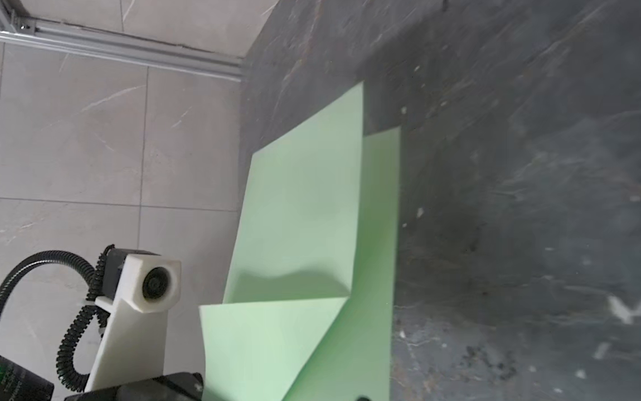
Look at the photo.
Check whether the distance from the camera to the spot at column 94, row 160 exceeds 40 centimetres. Yes.
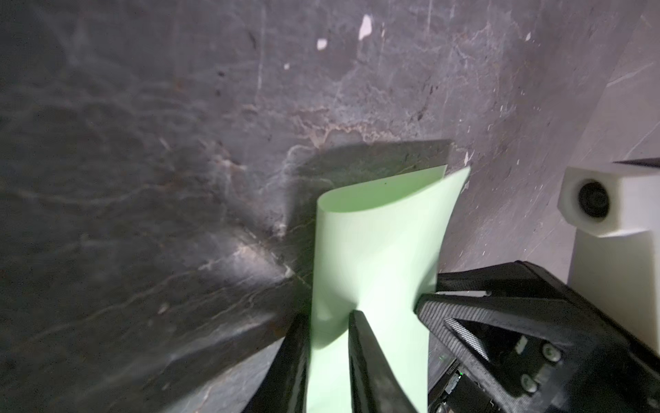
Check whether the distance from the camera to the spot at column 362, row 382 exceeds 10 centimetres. No.
